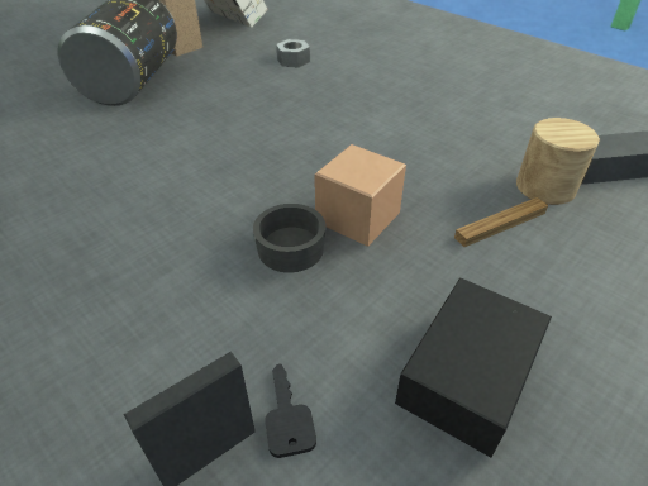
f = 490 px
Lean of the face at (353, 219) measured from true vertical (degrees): 0 degrees
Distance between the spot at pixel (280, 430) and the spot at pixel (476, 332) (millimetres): 105 millimeters
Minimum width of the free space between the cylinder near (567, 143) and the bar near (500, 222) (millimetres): 4 millimeters
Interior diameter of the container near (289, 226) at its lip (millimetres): 38 millimeters
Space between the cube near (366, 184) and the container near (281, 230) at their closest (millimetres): 7 millimeters
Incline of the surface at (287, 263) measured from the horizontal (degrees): 86 degrees
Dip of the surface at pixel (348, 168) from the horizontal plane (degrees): 0 degrees
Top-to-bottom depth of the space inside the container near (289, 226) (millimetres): 17 millimeters
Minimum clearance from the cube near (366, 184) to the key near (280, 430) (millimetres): 104 millimeters
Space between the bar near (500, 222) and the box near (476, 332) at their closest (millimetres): 56 millimeters
